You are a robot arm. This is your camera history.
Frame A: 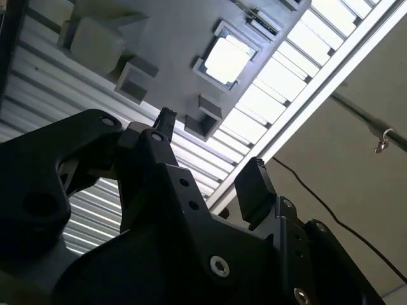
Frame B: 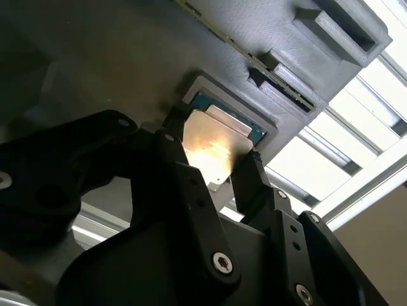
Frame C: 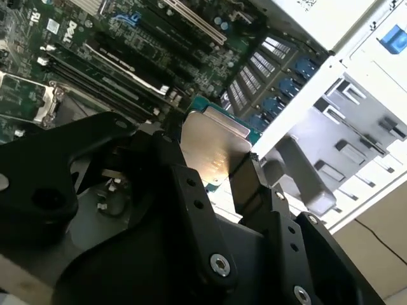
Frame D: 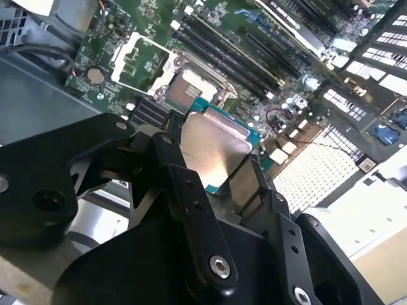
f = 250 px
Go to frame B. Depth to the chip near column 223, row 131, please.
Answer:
139 millimetres
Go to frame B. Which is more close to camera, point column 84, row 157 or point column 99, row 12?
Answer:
Point column 84, row 157
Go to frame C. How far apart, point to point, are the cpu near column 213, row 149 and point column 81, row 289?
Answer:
105 millimetres
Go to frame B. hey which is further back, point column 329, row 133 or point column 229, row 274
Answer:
Point column 329, row 133
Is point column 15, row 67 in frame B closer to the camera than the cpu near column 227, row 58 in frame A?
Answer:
Yes
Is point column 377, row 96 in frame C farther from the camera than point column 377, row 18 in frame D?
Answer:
Yes
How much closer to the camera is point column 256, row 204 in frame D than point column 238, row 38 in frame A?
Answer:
163 millimetres
